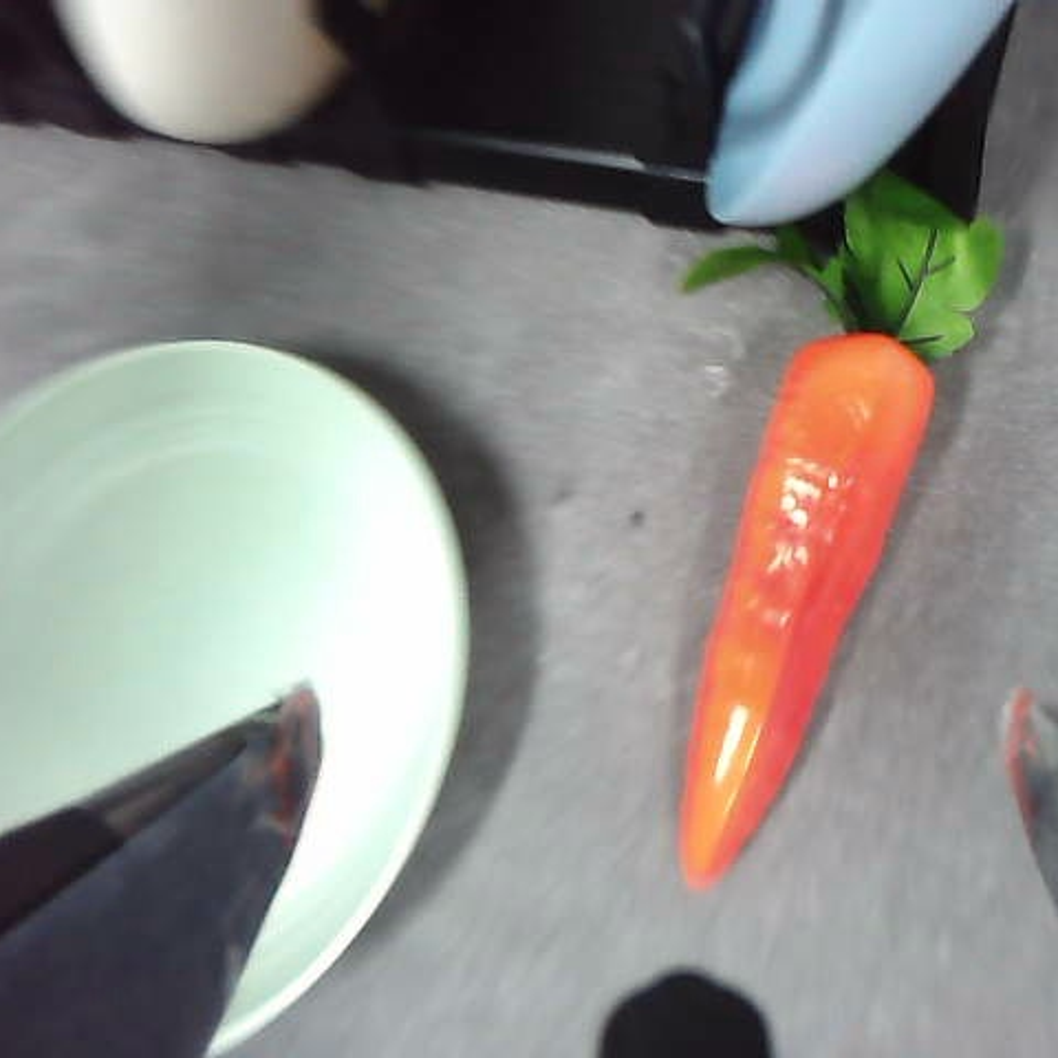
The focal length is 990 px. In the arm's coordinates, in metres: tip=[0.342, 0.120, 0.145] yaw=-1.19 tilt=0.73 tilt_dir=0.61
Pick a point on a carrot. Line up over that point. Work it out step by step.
Carrot: at (807, 563)
Spot straight below the gripper: (758, 785)
Gap right in the picture ≈ 0.015 m
Gap up in the picture ≈ 0.050 m
Picture right, in the arm's axes = (cos(yaw), sin(yaw)) = (cos(-1.19), sin(-1.19)) = (0.372, -0.928)
Picture up, in the arm's axes = (-sin(yaw), cos(yaw)) = (0.928, 0.372)
Move = gap right × picture right + gap up × picture up = 0.015 × (0.372, -0.928) + 0.050 × (0.928, 0.372) = (0.052, 0.005) m
Goal = tip + move = (0.342, 0.120) + (0.052, 0.005) = (0.394, 0.125) m
Distance to move = √(0.052² + 0.005²) = 0.052 m
Lined up to begin with (within 0.02 m)? 0.052 ≥ 0.02, so no
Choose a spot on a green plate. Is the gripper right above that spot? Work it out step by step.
Green plate: at (192, 640)
Spot straight below the gripper: (758, 785)
Gap right in the picture ≈ -0.171 m
Gap up in the picture ≈ 0.045 m
Picture right, in the arm's axes = (cos(yaw), sin(yaw)) = (cos(-1.19), sin(-1.19)) = (0.372, -0.928)
Picture up, in the arm's axes = (-sin(yaw), cos(yaw)) = (0.928, 0.372)
Move = gap right × picture right + gap up × picture up = -0.171 × (0.372, -0.928) + 0.045 × (0.928, 0.372) = (-0.022, 0.175) m
Goal = tip + move = (0.342, 0.120) + (-0.022, 0.175) = (0.320, 0.295) m
Distance to move = √((-0.022)² + 0.175²) = 0.176 m
Lined up (within 0.02 m)? 0.176 ≥ 0.02, so no
